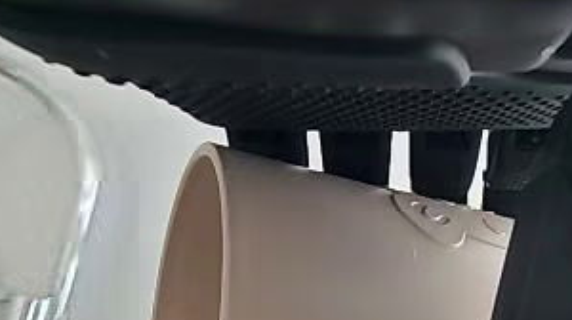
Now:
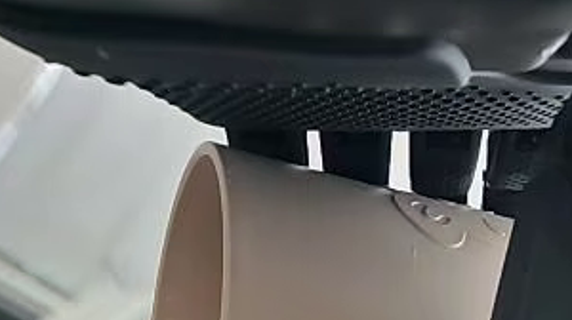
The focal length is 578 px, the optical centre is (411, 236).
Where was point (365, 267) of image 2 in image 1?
moved
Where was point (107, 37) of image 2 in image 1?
on the gripper
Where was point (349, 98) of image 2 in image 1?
on the gripper
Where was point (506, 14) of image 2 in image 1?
on the gripper
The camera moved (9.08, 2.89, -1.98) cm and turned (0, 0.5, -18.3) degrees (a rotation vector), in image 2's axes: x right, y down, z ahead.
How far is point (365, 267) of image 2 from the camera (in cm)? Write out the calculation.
In image 1: it moved, so can't triangulate
Estimated depth ≈ 10.1 cm
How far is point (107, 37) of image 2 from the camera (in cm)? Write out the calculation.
In image 1: it moves with the camera, so can't triangulate
Estimated depth ≈ 5.7 cm
